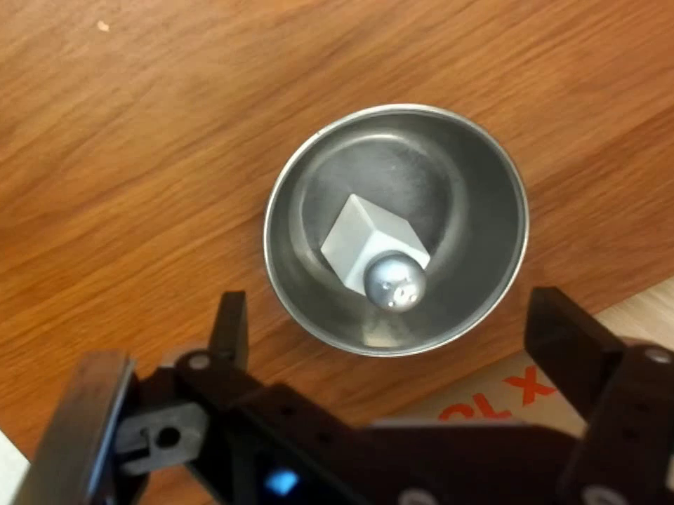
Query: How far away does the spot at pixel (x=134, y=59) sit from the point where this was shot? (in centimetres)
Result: about 24.4 centimeters
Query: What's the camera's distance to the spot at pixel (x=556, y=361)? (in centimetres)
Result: about 14.9 centimeters
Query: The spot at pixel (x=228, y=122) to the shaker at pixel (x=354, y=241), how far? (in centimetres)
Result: about 9.0 centimeters
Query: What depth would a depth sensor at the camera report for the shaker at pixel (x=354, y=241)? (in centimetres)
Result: about 23.6 centimeters
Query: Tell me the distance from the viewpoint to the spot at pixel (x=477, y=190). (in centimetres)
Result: about 25.4 centimeters
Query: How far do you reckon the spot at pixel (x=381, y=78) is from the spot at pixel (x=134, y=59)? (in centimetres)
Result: about 12.1 centimeters
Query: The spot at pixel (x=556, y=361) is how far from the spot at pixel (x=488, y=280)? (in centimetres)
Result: about 9.9 centimeters
